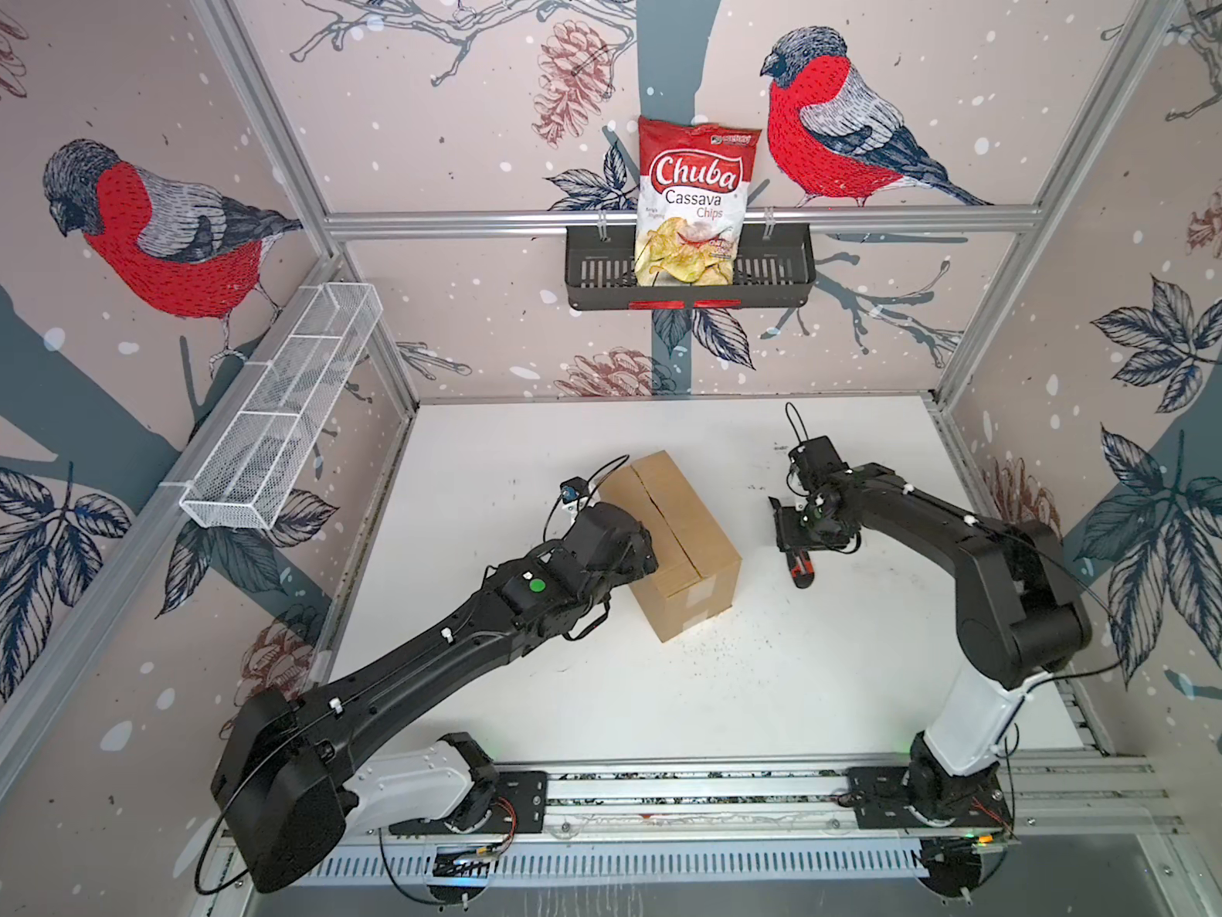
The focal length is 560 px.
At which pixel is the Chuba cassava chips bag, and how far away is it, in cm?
(676, 248), 89.0 cm
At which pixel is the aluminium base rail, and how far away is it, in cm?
(704, 803), 75.6 cm
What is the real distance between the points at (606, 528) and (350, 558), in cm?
70.4
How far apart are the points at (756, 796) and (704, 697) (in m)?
0.14
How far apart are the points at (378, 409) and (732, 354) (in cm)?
75.7
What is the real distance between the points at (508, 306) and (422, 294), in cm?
16.5
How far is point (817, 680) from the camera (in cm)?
84.9
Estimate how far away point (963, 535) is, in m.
0.54
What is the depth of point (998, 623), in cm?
48.9
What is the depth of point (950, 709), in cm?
61.2
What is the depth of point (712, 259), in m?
0.88
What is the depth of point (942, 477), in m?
1.12
